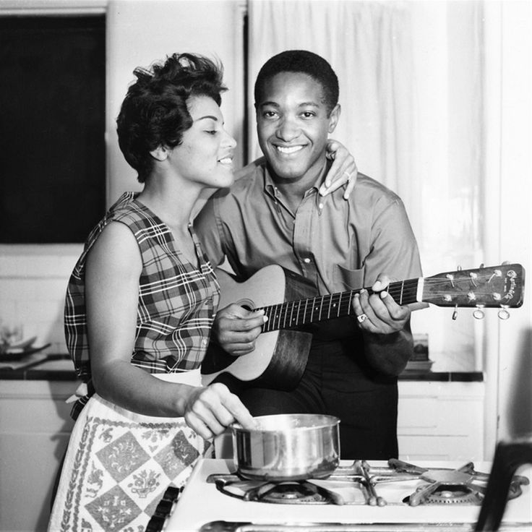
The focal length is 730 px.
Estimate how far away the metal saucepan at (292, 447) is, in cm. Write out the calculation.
Edges: (233, 450), (340, 445)
Physical size ≈ 16.9 cm
Apparent size = √((340 - 233)² + (450 - 445)²) = 107 px
Distance = focal length · physical size / apparent size = 730 · 16.9 / 107 = 115.3 cm
